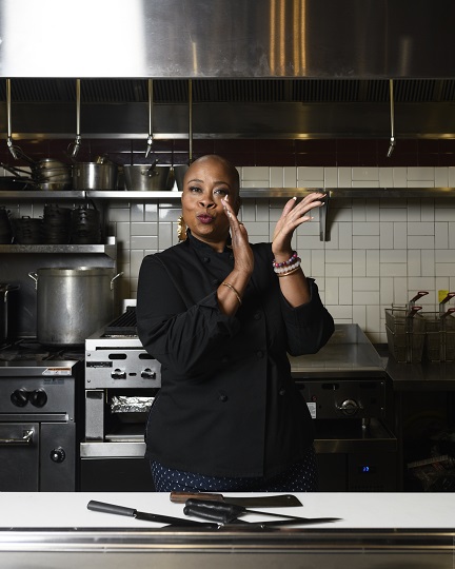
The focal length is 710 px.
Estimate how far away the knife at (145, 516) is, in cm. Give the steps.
Edges: (87, 503), (217, 528)
True size across the line of sight ~ 27.0 cm
Size in the image = sqrt((217 - 87)**2 + (528 - 503)**2) = 132 px
Depth = focal length * true size / size in the image = 710 * 27.0 / 132 = 145.2 cm
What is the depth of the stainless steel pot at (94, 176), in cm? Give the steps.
Edges: (72, 176), (117, 176)
True size across the line of sight ~ 25.6 cm
Size in the image = 117 - 72 = 45 px
Depth = focal length * true size / size in the image = 710 * 25.6 / 45 = 403.9 cm
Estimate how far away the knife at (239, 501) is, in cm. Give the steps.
Edges: (169, 499), (300, 501)
True size across the line of sight ~ 28.9 cm
Size in the image = sqrt((300 - 169)**2 + (501 - 499)**2) = 131 px
Depth = focal length * true size / size in the image = 710 * 28.9 / 131 = 156.6 cm
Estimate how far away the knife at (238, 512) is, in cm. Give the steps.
Edges: (186, 500), (337, 521)
True size across the line of sight ~ 30.9 cm
Size in the image = sqrt((337 - 186)**2 + (521 - 500)**2) = 152 px
Depth = focal length * true size / size in the image = 710 * 30.9 / 152 = 144.3 cm
